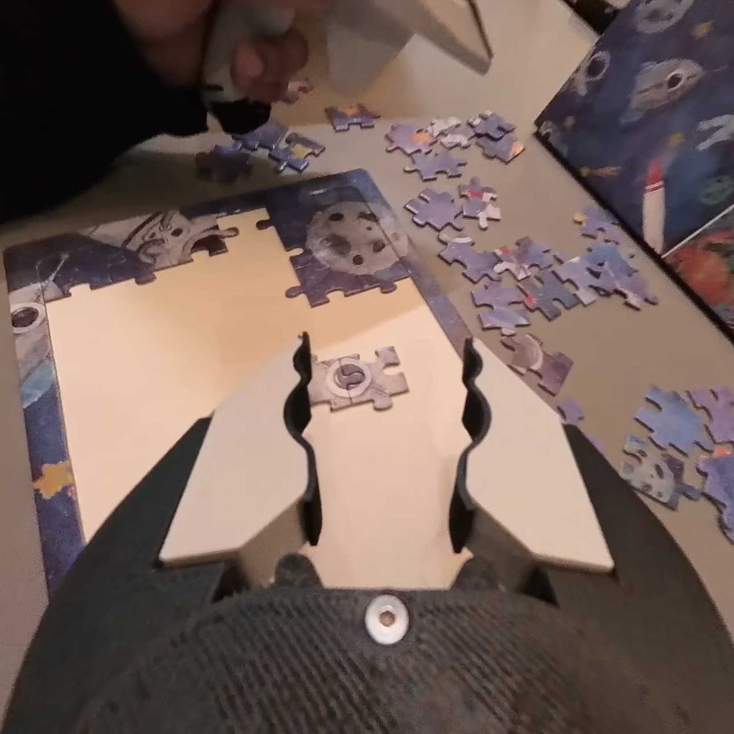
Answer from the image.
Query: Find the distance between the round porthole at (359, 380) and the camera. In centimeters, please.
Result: 18.9 cm
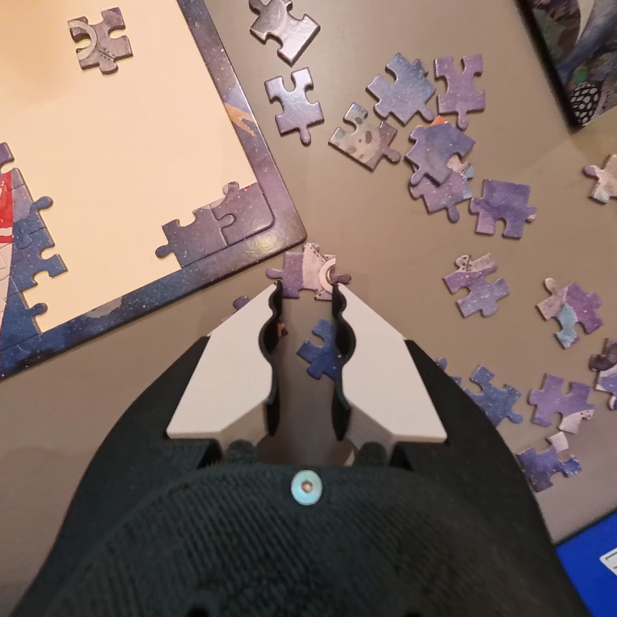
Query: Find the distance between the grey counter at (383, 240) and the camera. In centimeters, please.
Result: 15.6 cm
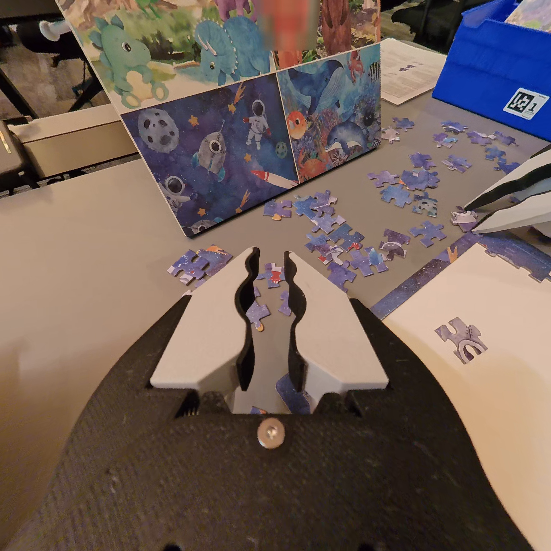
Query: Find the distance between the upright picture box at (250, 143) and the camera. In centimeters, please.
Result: 23.9 cm
